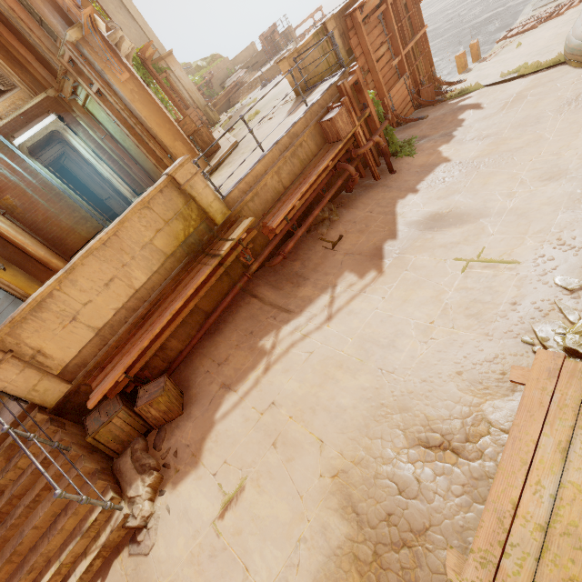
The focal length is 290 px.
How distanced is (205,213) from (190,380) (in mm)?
3666

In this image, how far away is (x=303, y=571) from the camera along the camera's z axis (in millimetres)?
3227

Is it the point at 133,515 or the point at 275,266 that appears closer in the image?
the point at 133,515

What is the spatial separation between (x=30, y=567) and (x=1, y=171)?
1115 cm

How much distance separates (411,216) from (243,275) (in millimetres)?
4529

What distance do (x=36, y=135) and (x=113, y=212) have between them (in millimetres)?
8526

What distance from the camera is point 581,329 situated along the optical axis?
3.43 metres

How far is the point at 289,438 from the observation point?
14.3 ft

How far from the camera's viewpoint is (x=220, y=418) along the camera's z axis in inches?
199

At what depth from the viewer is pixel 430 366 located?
4297 mm

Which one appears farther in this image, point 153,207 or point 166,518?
point 153,207

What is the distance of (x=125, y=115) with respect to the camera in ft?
29.4

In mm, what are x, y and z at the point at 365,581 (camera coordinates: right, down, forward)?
(741, 2904, 2908)

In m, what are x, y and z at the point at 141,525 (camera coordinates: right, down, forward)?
(-2.11, 3.31, 4.11)

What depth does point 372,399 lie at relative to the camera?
4285 mm

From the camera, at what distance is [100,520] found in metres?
4.26

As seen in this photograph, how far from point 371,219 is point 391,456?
6004 millimetres

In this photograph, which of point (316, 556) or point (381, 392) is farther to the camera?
point (381, 392)

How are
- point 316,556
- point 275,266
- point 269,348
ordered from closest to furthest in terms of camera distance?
point 316,556
point 269,348
point 275,266

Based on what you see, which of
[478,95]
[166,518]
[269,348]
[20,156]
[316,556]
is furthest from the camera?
[478,95]

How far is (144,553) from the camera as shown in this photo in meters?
3.91

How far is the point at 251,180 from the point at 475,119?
852 cm

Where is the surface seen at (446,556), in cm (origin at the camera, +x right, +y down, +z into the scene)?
(147, 249, 273)
